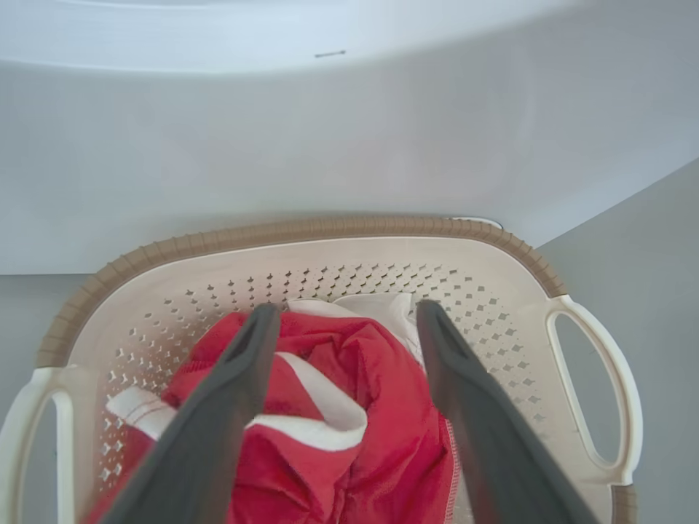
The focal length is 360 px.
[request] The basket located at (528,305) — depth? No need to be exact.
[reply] 237 mm.
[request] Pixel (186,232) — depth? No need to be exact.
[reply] 221 mm.
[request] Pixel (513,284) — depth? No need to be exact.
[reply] 240 mm.
